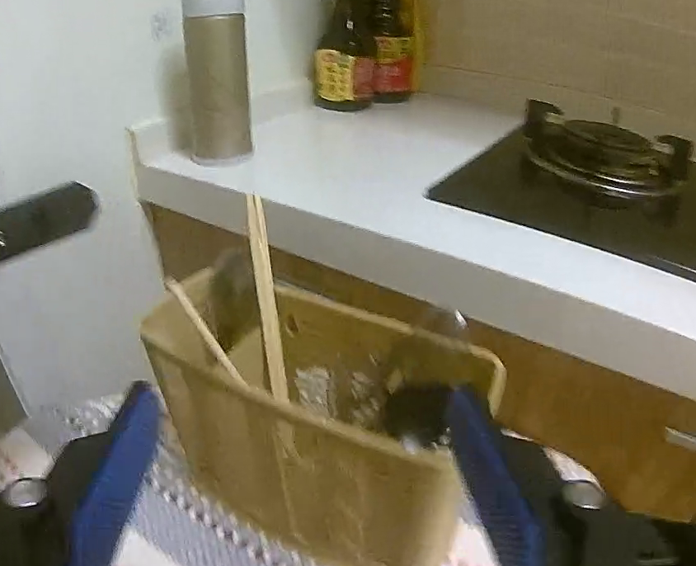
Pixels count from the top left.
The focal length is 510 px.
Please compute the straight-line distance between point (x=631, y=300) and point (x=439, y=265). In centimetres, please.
15.6 centimetres

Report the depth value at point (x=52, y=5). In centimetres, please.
41.0 centimetres

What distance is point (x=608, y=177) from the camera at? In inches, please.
20.4 inches

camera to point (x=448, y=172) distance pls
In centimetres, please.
54.4 centimetres

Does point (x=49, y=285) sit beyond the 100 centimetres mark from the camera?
no

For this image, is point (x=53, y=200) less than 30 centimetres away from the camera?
yes

